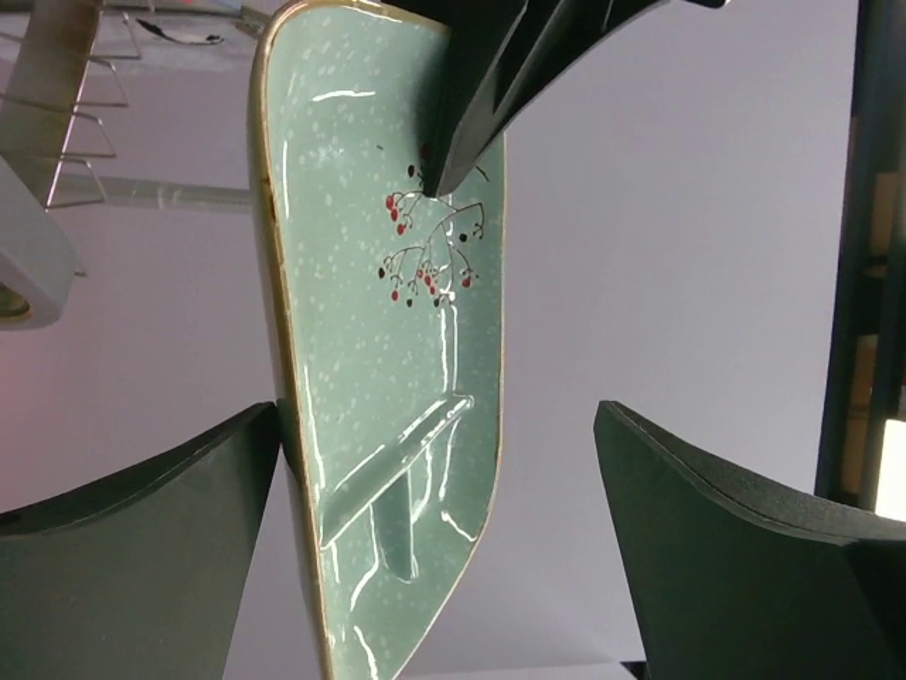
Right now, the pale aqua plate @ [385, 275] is 59 millimeters from the gripper tips.
